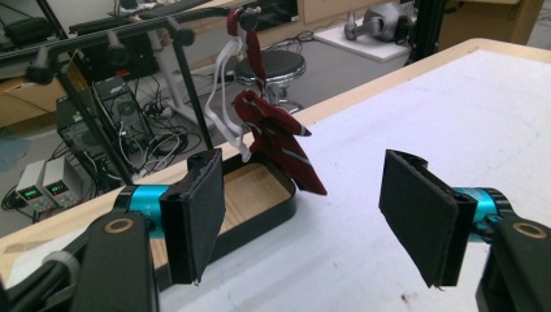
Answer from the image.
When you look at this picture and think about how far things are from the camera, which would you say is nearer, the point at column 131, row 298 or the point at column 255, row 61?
point at column 131, row 298

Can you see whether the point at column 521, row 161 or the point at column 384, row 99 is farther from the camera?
point at column 384, row 99

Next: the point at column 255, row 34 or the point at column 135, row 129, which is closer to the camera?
point at column 255, row 34

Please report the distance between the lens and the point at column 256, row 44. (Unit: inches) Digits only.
8.9

